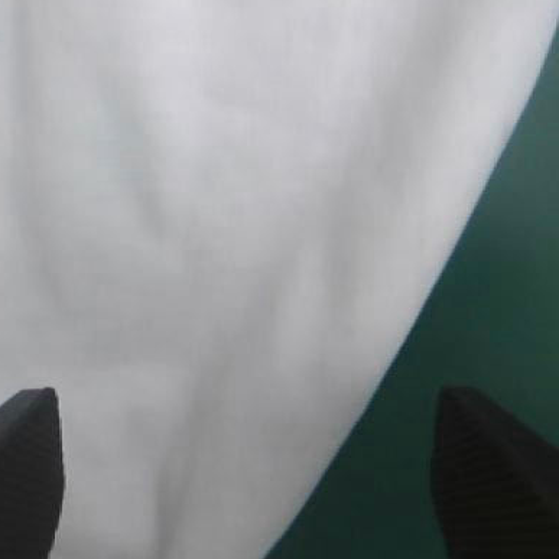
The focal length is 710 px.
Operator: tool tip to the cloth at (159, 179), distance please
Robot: 6.3 cm.
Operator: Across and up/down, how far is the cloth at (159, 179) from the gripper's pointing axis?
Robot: 1.8 cm to the left, 3.2 cm up.
